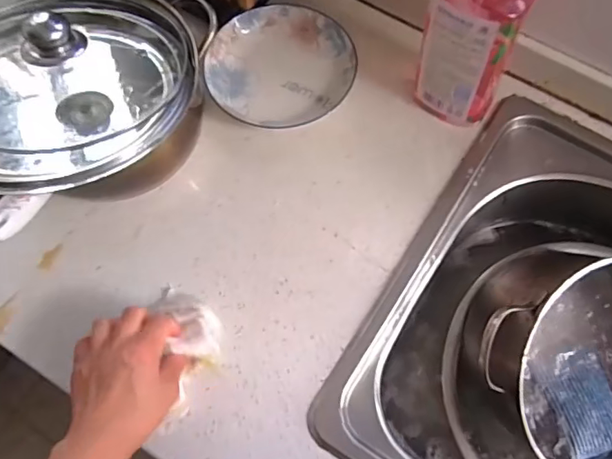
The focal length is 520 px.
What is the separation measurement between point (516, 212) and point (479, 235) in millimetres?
87

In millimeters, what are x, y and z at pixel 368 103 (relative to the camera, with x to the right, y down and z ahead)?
(77, -151, 613)

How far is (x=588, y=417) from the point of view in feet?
1.896

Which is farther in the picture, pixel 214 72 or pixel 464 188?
pixel 214 72

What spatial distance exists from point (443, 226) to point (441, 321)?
147 millimetres

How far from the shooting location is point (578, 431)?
574 mm

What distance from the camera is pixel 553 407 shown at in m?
0.588

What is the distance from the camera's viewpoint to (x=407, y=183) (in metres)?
0.588

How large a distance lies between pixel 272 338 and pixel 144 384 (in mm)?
135

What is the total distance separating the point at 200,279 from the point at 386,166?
242 mm

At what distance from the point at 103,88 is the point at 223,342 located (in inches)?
22.69

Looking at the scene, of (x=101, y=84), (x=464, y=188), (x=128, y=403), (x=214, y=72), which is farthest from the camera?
(x=101, y=84)

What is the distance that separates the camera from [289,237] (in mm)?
572

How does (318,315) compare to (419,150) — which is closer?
(318,315)

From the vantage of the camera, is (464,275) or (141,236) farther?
(464,275)

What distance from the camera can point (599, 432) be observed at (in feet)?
1.869

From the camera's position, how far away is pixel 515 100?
2.001 ft

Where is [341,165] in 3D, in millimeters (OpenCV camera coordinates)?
(45, -75, 601)

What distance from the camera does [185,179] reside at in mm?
601

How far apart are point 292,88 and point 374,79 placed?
0.100 m

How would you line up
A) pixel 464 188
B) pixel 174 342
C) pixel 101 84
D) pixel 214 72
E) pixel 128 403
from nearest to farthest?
1. pixel 128 403
2. pixel 174 342
3. pixel 464 188
4. pixel 214 72
5. pixel 101 84

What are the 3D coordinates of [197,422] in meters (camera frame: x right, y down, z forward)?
(-0.100, 0.184, 0.511)

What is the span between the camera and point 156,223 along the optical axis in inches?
23.30
